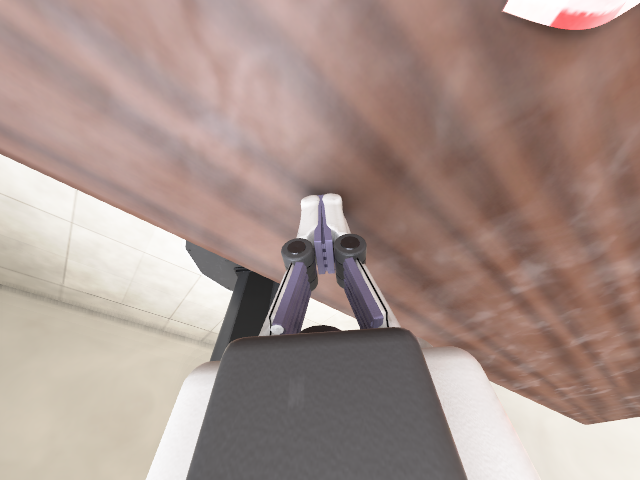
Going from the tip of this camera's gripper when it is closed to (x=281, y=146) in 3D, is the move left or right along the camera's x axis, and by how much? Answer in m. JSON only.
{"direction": "left", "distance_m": 0.023}

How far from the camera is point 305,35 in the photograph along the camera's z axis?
3.78 inches

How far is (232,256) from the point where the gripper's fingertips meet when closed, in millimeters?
88

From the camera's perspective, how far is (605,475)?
1.376 m

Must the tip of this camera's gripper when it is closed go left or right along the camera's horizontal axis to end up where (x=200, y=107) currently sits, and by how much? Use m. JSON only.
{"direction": "left", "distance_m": 0.062}

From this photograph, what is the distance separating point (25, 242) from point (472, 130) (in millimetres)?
1851

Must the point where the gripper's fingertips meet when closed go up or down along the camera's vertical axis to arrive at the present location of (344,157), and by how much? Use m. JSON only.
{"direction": "up", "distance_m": 0.038}

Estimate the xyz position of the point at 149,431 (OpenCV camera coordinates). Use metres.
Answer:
(-1.028, 1.155, 1.355)

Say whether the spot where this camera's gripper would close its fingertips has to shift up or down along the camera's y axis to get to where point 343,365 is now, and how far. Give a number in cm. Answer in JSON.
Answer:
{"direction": "down", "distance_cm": 2.8}

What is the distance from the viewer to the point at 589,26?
0.294 feet

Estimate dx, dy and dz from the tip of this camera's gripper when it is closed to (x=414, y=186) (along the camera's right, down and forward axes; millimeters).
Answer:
(58, -24, 7)

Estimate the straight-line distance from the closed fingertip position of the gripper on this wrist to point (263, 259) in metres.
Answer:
0.073

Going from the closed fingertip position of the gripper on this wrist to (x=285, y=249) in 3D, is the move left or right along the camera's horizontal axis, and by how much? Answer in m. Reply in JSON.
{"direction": "left", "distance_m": 0.018}

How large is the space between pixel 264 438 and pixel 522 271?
253mm

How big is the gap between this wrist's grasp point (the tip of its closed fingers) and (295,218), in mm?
29

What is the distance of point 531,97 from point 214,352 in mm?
792

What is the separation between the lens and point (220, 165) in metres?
0.132

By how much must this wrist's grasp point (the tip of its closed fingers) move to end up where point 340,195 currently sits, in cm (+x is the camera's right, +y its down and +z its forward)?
(1.1, -1.9, 1.0)

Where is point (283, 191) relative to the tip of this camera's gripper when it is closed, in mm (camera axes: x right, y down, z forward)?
(-25, -21, 8)

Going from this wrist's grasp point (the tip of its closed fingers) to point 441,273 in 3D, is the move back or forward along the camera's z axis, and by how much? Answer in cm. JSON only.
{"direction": "forward", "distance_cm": 6.3}
